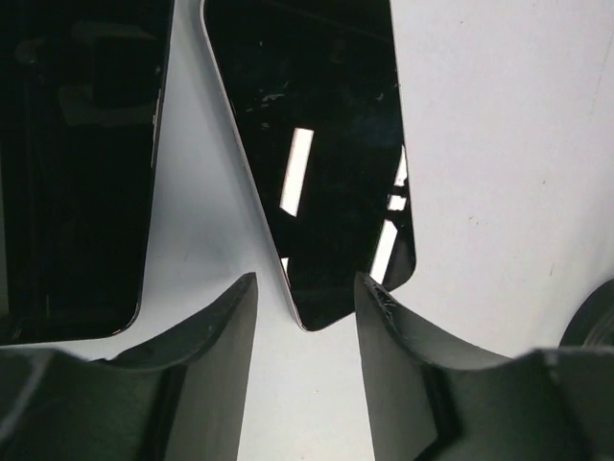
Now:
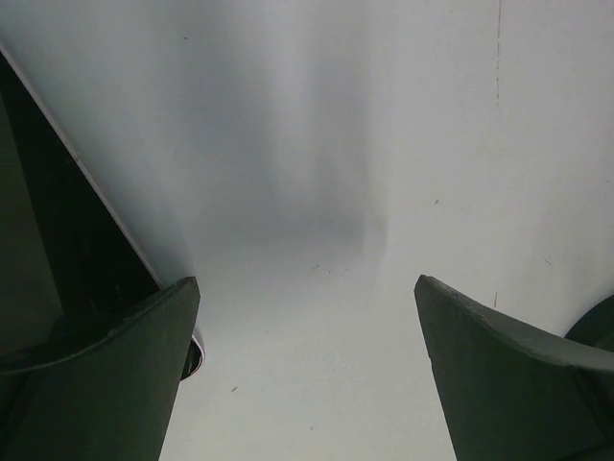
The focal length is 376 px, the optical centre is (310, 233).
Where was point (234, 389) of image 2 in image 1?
hidden
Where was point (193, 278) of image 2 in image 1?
on the gripper
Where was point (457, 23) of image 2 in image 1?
[584, 65]
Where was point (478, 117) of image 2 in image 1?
[577, 132]
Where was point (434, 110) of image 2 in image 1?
[558, 121]
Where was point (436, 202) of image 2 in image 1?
[543, 188]
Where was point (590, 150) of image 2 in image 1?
out of view
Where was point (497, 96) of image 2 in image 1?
[589, 120]
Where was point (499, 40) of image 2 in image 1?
[599, 82]
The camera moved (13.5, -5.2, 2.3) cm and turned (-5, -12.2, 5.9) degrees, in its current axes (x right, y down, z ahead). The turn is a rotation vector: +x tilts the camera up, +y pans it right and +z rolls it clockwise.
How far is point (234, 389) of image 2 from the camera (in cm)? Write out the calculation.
Match in image 1: hidden, so can't triangulate
Estimated depth ≈ 18.0 cm
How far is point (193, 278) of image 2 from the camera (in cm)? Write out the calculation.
Match in image 1: it moves with the camera, so can't triangulate
Estimated depth ≈ 14.5 cm
